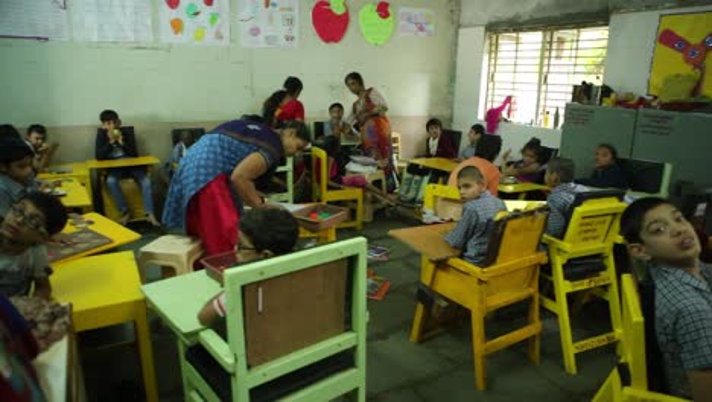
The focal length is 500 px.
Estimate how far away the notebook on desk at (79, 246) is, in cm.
222.5
